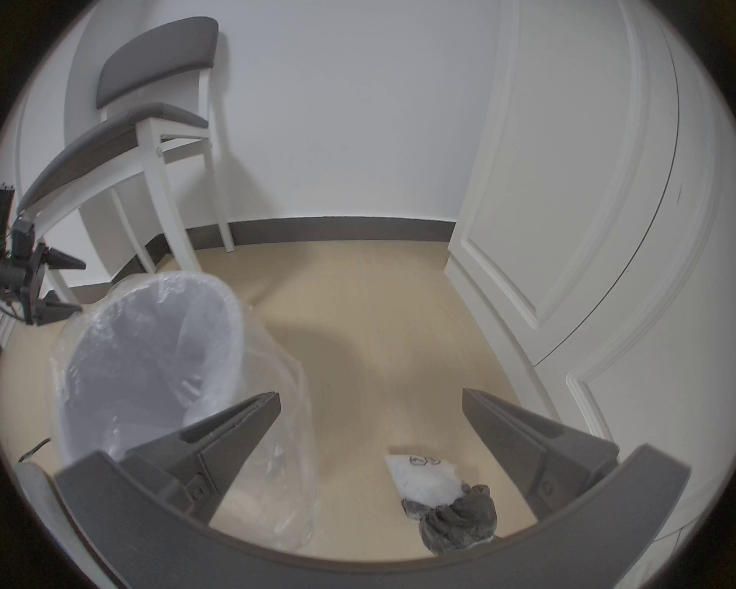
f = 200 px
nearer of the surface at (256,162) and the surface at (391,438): The surface at (391,438)
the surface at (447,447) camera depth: 262 mm
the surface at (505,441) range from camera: 55 mm
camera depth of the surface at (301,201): 597 mm
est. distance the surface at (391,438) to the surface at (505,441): 278 mm
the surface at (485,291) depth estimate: 414 mm
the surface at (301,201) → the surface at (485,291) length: 602 mm
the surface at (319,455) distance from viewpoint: 245 mm
